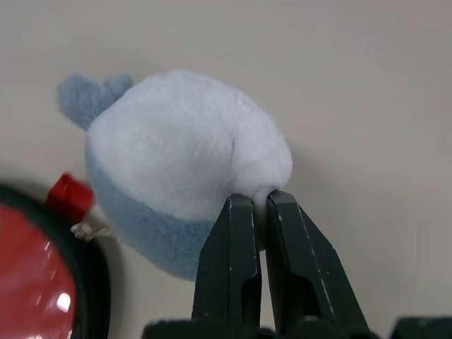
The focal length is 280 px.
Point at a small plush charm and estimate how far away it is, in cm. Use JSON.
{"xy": [178, 141], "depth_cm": 10.4}
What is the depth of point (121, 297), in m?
0.170
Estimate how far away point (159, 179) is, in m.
0.103
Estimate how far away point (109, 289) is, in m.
0.169
